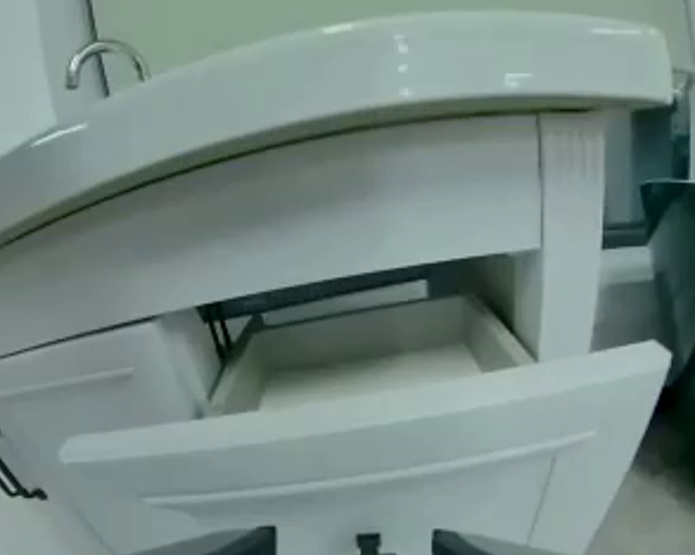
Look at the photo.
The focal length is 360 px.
Let me know the depth of the point at (x=409, y=212). Reply in plain English.
The point at (x=409, y=212) is at a depth of 232mm.

Which of these is closer to the viewer: the point at (x=48, y=359) or the point at (x=542, y=103)? Reply in plain English.
Of the point at (x=542, y=103) and the point at (x=48, y=359), the one nearer the lens is the point at (x=542, y=103).

What's the z-distance of the point at (x=615, y=292) from the camera? Reply in plain English.
The image puts the point at (x=615, y=292) at a depth of 722mm.

The point at (x=202, y=302) is how far from the camera? Reply in plain English.
Looking through the camera, the point at (x=202, y=302) is about 250mm away.

